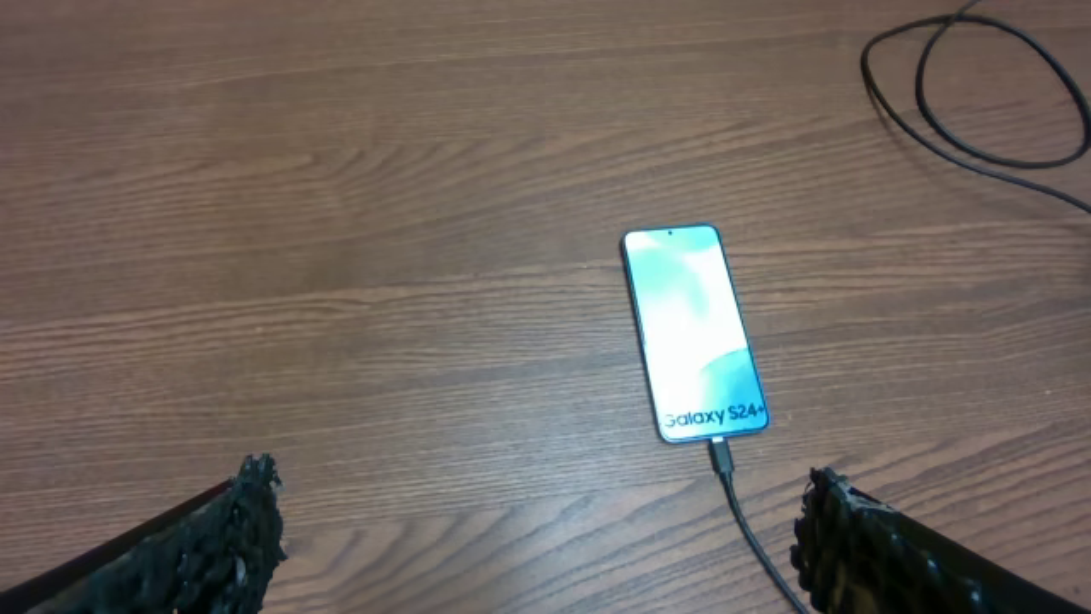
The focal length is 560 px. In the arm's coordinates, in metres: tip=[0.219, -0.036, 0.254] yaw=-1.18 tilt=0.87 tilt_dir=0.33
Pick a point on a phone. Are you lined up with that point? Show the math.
Phone: at (694, 347)
Spot straight below the gripper: (510, 536)
Error right in the image ~ 0.123 m
Error up in the image ~ 0.123 m
Image right, in the arm's axes = (cos(yaw), sin(yaw)) = (cos(-1.18), sin(-1.18)) = (0.381, -0.925)
Image up, in the arm's axes = (-sin(yaw), cos(yaw)) = (0.925, 0.381)
Move = error right * image right + error up * image up = 0.123 * (0.381, -0.925) + 0.123 * (0.925, 0.381) = (0.161, -0.067) m
Target = tip + move = (0.219, -0.036) + (0.161, -0.067) = (0.380, -0.103) m
Length of the move = sqrt(0.161**2 + (-0.067)**2) = 0.174 m
Lined up (within 0.02 m)? 0.174 >= 0.02, so no
